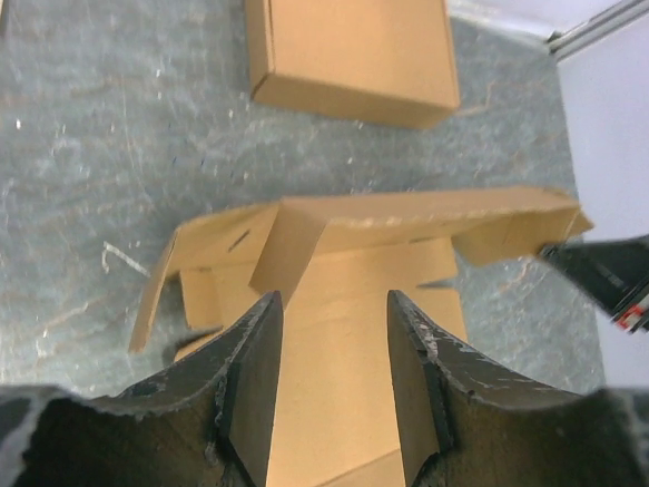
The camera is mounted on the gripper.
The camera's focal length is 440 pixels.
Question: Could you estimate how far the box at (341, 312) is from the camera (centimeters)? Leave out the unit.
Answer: 49.4

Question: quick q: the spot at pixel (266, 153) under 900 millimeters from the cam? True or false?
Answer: true

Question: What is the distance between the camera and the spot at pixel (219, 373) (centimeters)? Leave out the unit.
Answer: 8.3

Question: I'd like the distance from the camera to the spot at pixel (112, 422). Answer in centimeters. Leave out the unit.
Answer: 4.3

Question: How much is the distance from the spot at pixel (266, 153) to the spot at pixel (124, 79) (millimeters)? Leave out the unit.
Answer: 154

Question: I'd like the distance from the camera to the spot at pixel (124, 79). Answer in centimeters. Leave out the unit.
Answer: 42.1

